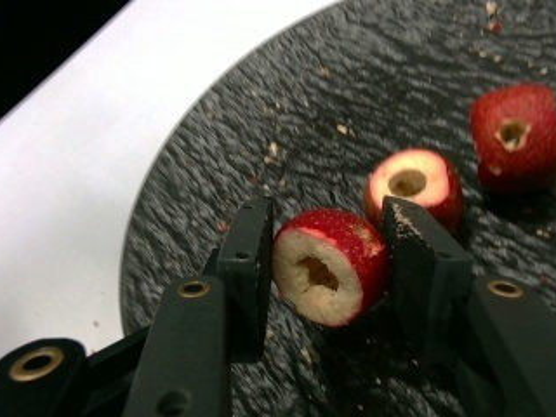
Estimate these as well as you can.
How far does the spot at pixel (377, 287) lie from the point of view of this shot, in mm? 86
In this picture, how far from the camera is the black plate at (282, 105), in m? 0.182
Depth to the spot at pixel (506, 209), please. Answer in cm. 10.9
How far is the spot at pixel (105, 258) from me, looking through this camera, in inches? 8.2
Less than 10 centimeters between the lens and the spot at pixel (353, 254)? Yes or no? yes
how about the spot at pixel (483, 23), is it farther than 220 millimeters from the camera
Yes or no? no
